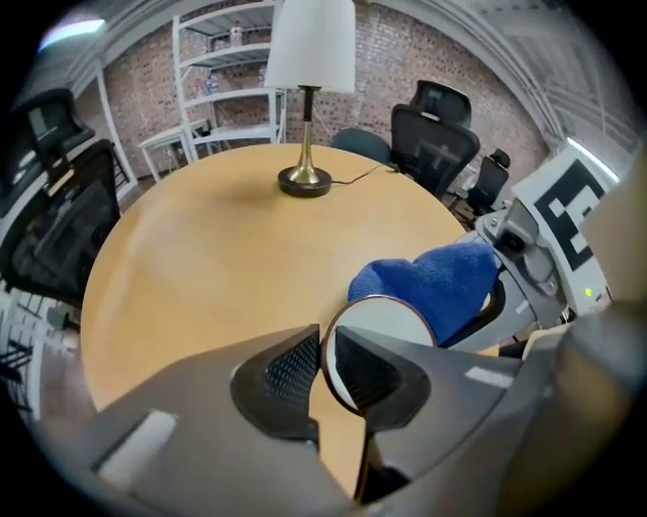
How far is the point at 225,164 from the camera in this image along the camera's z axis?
39.6 centimetres

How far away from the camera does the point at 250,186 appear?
1.068 feet

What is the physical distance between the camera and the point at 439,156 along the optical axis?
609 millimetres

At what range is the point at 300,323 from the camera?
170 mm

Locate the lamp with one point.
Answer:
(306,91)

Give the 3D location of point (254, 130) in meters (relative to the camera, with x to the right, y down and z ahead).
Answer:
(-0.733, -1.265, 1.221)

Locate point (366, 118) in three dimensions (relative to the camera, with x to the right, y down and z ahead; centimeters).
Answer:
(50.9, -171.2, 151.1)

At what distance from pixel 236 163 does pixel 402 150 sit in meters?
0.89

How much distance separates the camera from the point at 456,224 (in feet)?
1.20

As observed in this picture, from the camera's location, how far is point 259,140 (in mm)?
1602

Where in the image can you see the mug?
(389,321)

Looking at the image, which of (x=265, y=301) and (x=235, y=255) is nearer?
(x=265, y=301)

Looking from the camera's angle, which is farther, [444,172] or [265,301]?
[444,172]

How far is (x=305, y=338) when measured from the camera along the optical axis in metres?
0.09

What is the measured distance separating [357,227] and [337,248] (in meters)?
0.07

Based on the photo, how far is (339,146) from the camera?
87.2 cm

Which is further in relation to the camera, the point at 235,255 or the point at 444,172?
the point at 444,172

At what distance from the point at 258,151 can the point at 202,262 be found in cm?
48.2

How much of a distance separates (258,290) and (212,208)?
0.720ft
